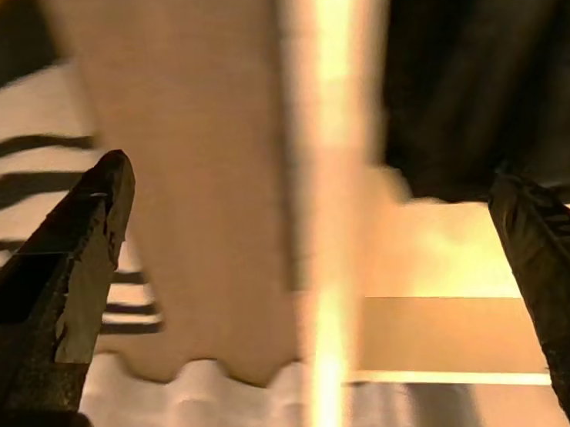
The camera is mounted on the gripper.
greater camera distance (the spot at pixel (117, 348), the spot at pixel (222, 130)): The spot at pixel (117, 348)
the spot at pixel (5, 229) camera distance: 716 millimetres
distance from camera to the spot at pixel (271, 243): 749 millimetres
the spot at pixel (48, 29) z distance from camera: 534 millimetres
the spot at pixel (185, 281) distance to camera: 797 millimetres
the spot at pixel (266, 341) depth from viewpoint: 898 millimetres
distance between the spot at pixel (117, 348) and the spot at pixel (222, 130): 502 millimetres
